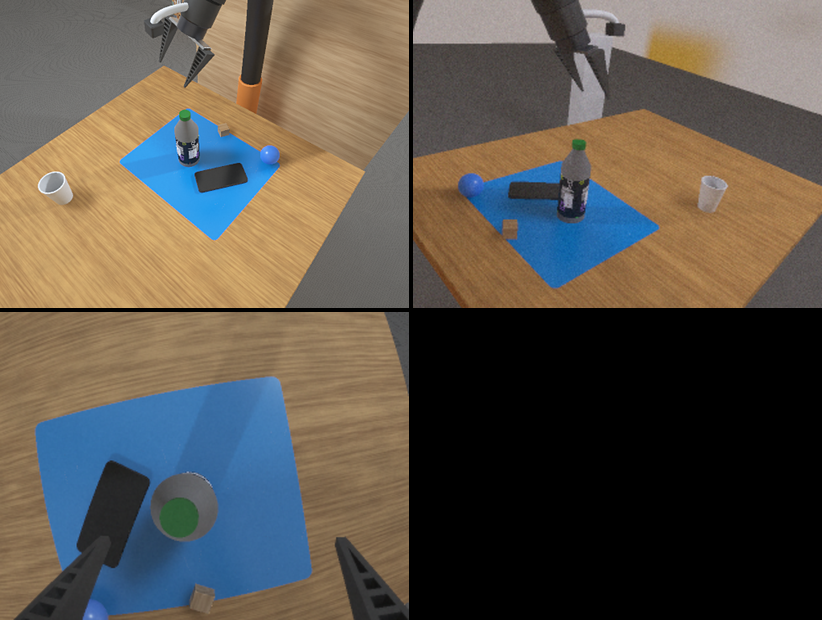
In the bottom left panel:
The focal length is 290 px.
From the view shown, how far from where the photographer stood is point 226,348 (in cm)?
41.5

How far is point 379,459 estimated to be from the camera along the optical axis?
1.360 ft

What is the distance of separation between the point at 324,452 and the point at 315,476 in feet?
0.126

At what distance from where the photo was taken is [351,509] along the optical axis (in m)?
0.414

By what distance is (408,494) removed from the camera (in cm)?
41.4

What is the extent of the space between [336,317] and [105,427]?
412 mm

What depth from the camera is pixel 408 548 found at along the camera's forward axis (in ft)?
1.356

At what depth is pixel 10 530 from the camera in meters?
0.413

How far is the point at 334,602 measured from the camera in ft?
1.354

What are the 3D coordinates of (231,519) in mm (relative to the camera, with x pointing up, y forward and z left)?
(-76, 413, -38)

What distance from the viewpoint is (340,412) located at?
1.361ft

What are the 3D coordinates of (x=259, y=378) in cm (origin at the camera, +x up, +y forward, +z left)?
(13.0, 41.5, -7.8)

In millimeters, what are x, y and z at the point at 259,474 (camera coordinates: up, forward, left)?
(-12, 413, -78)

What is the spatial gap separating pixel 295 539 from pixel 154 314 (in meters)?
0.409

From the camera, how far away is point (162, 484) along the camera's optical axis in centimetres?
27.5
